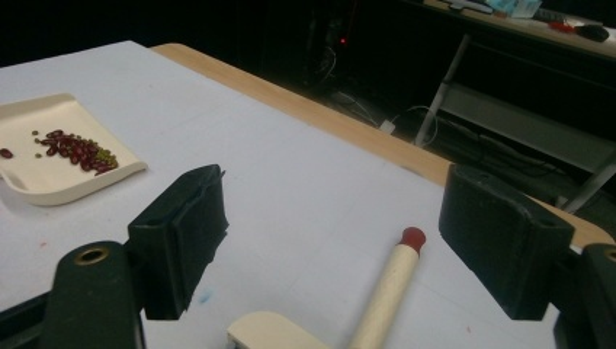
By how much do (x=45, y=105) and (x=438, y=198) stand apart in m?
0.48

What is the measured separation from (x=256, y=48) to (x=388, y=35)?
73.7 cm

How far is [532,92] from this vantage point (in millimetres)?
1337

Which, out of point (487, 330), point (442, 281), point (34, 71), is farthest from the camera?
point (34, 71)

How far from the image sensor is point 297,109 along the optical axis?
51.3 cm

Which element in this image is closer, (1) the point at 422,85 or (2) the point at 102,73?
(2) the point at 102,73

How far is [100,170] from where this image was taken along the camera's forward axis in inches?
12.36

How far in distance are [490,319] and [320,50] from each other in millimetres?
1779

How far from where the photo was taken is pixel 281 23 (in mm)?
1382

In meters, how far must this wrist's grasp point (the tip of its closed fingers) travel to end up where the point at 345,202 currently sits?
0.23

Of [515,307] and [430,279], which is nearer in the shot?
[515,307]

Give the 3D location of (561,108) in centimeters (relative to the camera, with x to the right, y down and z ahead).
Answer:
(106.2, -27.5, 130.9)

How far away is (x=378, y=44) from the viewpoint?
69.64 inches

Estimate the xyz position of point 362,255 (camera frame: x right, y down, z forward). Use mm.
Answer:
(51, 74, 290)

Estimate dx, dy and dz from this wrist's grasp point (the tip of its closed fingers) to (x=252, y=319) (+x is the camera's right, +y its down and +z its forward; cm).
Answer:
(-4.5, 8.9, 9.6)

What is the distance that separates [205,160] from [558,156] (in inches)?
63.98

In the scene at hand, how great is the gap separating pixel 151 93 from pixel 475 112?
1.48m

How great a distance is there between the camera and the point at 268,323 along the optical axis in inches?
8.14

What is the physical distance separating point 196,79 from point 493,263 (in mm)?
509

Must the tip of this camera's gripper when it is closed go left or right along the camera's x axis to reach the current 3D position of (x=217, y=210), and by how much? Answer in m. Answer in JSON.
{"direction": "left", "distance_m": 0.035}

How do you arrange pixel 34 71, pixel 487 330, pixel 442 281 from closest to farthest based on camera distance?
pixel 487 330 < pixel 442 281 < pixel 34 71

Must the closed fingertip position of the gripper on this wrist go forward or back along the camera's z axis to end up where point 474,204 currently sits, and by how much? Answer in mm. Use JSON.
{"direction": "back", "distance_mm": 28}

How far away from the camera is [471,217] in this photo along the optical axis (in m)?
0.09

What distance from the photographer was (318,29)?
5.735 ft

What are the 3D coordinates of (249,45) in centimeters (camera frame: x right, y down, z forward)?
(-26.7, -58.9, 144.6)

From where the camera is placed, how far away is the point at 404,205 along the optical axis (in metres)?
0.35

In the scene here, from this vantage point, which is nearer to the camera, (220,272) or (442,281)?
(220,272)
